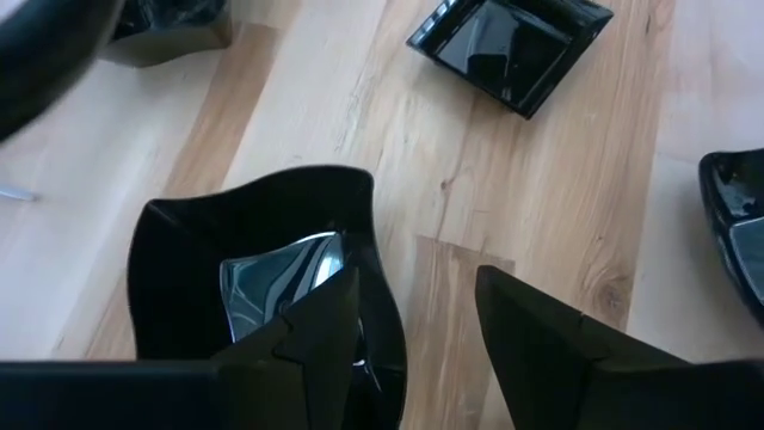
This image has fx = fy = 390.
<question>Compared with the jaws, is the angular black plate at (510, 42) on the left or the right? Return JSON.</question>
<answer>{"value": "right"}</answer>
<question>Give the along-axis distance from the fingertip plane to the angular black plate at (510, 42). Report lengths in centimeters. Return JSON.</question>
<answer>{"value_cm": 8.9}</answer>
